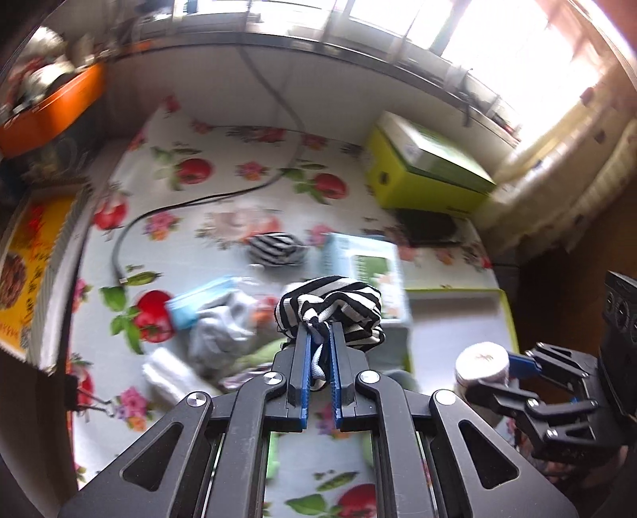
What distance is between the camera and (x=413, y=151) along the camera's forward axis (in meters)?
0.338

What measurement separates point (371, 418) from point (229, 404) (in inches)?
1.84

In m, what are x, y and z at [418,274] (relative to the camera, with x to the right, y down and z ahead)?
(0.172, 0.012, 0.389)

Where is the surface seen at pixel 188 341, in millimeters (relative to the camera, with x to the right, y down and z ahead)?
(-150, 87, 248)

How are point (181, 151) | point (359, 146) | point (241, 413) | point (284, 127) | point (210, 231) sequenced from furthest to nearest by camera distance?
point (359, 146), point (284, 127), point (181, 151), point (210, 231), point (241, 413)

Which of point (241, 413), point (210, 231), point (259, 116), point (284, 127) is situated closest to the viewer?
point (241, 413)

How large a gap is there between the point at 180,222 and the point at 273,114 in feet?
0.958

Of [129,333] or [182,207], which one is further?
[182,207]

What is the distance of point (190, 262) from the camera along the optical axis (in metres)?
0.292

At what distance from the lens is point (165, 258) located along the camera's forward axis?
0.283 meters

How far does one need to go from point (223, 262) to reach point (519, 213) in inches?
26.58

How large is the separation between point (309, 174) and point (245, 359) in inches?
13.27

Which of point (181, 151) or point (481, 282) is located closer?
point (181, 151)

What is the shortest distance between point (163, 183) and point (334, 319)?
374 mm

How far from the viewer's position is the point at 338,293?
12.5 centimetres

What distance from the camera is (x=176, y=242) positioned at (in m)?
0.298

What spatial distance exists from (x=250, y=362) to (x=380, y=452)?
20.2 cm

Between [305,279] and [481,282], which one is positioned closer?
[305,279]

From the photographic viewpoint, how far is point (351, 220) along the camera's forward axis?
40.3 centimetres

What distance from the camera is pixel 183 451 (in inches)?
1.68

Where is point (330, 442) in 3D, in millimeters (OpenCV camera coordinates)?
(16, 207, 236)

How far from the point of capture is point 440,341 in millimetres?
335

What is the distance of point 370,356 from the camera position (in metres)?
0.267
